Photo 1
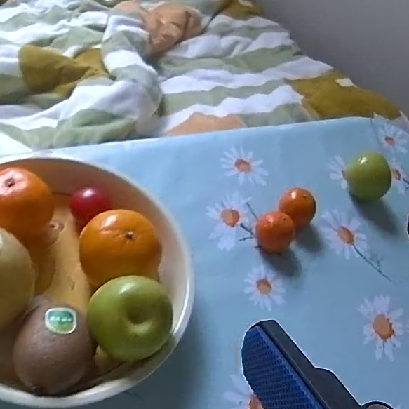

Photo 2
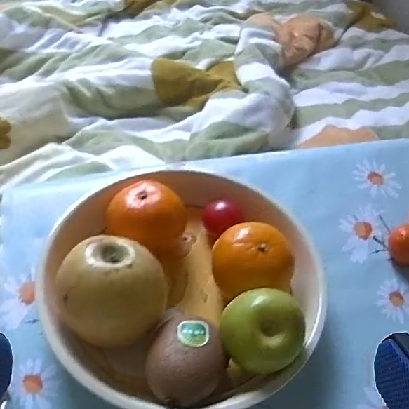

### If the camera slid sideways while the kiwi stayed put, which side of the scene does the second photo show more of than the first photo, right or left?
left

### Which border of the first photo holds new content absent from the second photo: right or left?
right

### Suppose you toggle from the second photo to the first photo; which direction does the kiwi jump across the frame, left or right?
left

